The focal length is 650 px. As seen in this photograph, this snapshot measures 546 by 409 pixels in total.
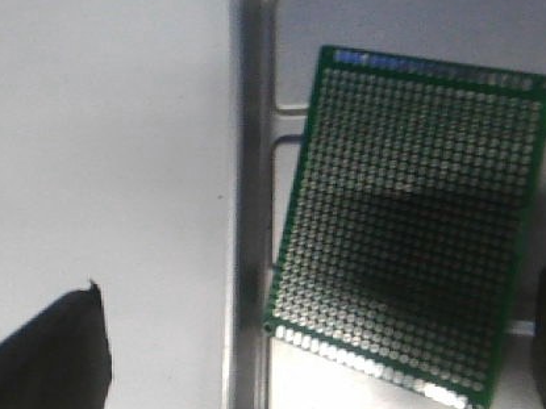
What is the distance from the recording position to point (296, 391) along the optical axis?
174 mm

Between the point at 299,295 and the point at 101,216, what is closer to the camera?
the point at 299,295

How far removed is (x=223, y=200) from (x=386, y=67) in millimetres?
62

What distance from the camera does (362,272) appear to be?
0.165m

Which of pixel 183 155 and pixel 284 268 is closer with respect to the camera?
pixel 284 268

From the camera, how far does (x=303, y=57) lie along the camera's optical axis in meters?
0.176

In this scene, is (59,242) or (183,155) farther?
(59,242)

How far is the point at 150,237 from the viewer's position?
7.96 inches

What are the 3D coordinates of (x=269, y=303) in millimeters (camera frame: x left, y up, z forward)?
(1, -26, 178)

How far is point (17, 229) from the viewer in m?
0.228

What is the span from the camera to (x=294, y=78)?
6.97 inches

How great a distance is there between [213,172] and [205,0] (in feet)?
0.173

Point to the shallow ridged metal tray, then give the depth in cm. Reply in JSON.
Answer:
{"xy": [253, 183], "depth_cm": 18.0}

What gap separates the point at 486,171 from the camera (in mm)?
151

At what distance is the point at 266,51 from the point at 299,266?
0.198 feet

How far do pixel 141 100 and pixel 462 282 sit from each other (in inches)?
4.45

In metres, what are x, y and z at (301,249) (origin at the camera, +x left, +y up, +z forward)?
(-0.008, -0.012, 0.174)

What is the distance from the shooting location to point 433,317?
156mm
